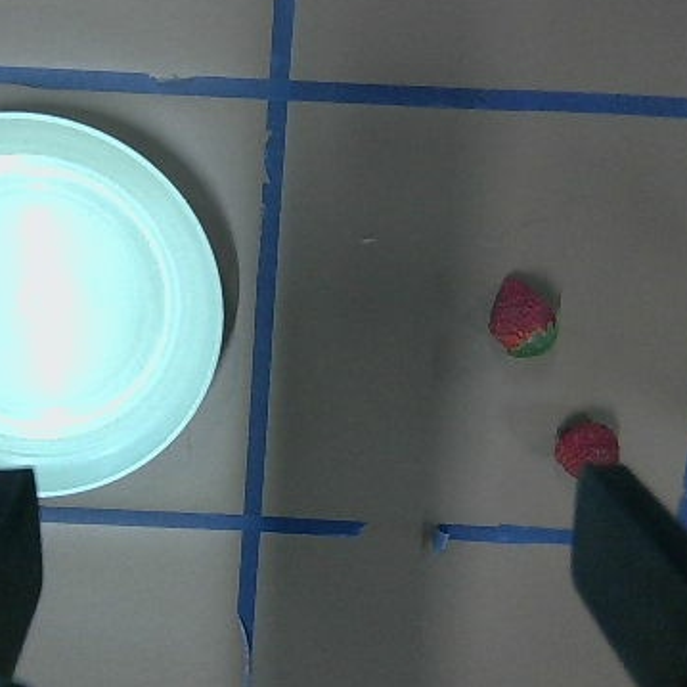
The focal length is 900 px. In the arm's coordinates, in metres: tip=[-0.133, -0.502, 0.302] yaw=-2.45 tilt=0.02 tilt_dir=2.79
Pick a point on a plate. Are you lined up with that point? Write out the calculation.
Plate: pixel (23, 282)
Where the gripper would land: (272, 220)
Offset right in the image ≈ -0.127 m
Offset up in the image ≈ -0.028 m
Image right, in the arm's axes = (cos(yaw), sin(yaw)) = (cos(-2.45), sin(-2.45)) = (-0.770, -0.638)
Image up, in the arm's axes = (-sin(yaw), cos(yaw)) = (0.638, -0.770)
Move = offset right × image right + offset up × image up = -0.127 × (-0.770, -0.638) + (-0.028) × (0.638, -0.770) = (0.080, 0.103) m
Target = tip + move = (-0.133, -0.502) + (0.080, 0.103) = (-0.053, -0.399) m
Length of the move = √(0.080² + 0.103²) = 0.130 m
Lined up (within 0.02 m)? 0.130 ≥ 0.02, so no
